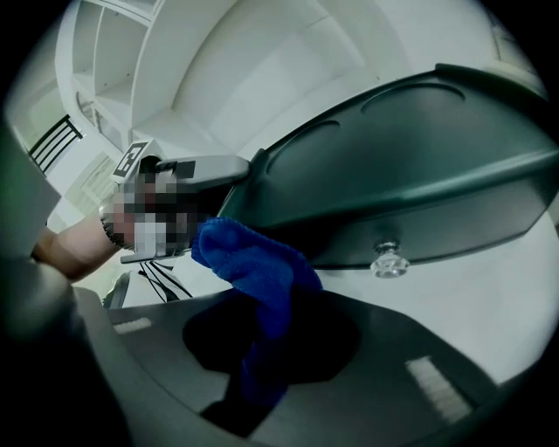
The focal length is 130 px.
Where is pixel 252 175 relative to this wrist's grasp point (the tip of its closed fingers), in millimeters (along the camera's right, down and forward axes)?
(-22, -105, 39)

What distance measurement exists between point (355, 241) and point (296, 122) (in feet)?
1.67

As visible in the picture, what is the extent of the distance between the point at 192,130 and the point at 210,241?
71.3cm

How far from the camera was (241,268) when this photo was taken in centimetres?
8.3

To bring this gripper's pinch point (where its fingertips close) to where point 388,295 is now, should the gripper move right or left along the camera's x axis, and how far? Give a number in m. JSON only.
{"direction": "right", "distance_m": 0.080}

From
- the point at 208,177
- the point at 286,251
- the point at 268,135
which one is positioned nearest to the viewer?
the point at 286,251

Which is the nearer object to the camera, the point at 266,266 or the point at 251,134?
the point at 266,266

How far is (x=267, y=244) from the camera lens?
9.0cm

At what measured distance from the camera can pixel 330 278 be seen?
0.10 m

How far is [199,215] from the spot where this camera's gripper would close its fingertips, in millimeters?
107

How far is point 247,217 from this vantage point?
0.337 ft

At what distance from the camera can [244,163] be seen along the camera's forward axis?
12.6cm

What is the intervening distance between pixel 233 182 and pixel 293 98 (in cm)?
47.1

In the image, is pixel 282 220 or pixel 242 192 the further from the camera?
pixel 242 192

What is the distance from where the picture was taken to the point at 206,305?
2.46 inches

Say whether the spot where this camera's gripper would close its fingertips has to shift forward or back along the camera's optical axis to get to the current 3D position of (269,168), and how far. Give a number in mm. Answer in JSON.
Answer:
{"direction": "forward", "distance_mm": 30}

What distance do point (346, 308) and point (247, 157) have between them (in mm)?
671

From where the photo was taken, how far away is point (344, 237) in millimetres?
64

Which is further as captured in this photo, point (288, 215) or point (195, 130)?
point (195, 130)

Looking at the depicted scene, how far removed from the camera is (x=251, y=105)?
16.46 inches

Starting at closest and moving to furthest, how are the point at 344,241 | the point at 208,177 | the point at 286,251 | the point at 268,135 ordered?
the point at 344,241, the point at 286,251, the point at 208,177, the point at 268,135

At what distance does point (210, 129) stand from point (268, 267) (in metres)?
0.74

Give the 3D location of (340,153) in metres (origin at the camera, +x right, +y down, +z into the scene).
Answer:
(0.037, -0.040, 0.070)

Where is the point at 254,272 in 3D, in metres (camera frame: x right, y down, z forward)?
(-0.016, 0.035, 0.083)

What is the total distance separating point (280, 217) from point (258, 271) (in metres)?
0.04

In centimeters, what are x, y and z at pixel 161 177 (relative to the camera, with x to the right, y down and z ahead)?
(-12.7, -4.6, 11.2)

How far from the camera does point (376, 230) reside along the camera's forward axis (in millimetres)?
52
